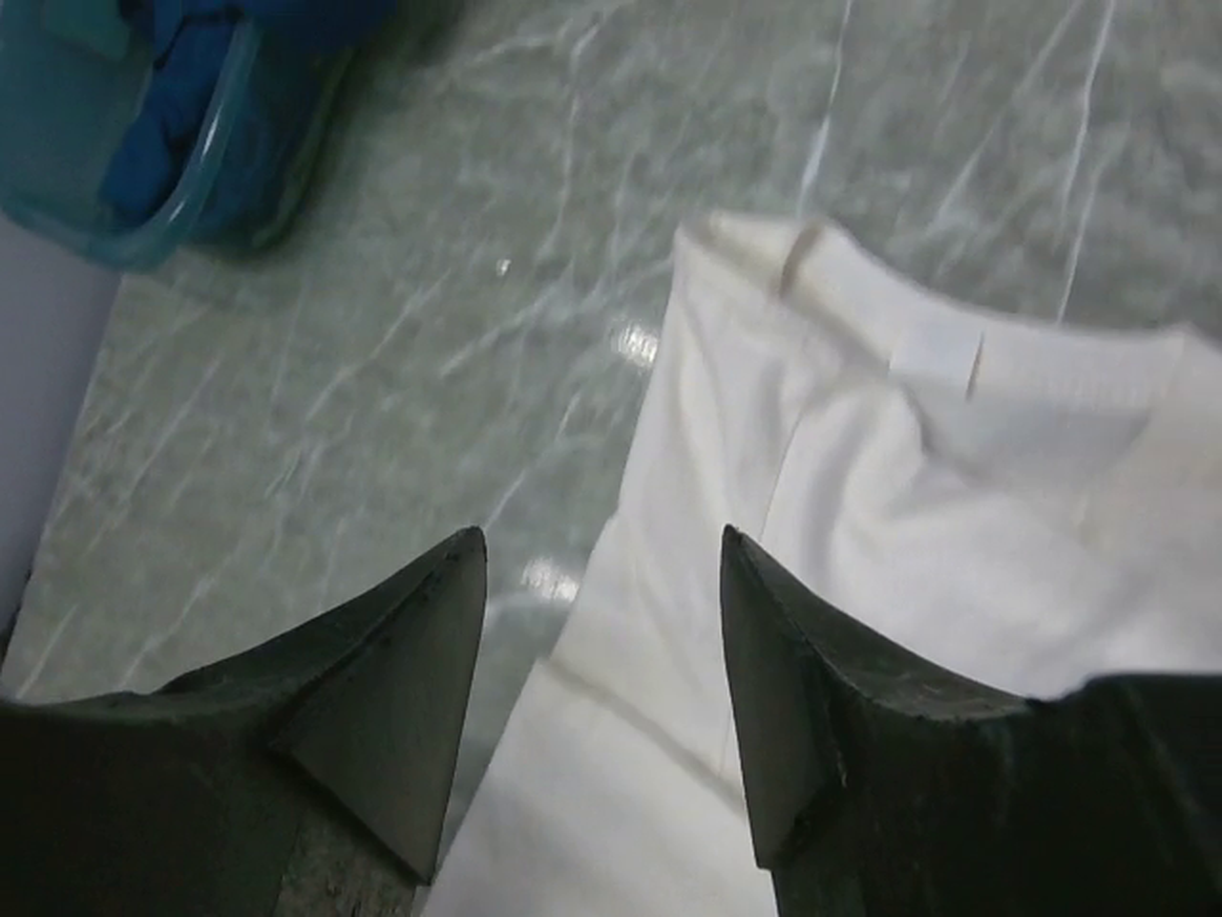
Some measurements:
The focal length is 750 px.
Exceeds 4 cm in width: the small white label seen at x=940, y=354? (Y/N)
N
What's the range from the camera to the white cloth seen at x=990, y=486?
roughly 28.3 cm
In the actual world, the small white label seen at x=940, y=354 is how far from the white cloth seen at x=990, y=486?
roughly 5.4 cm
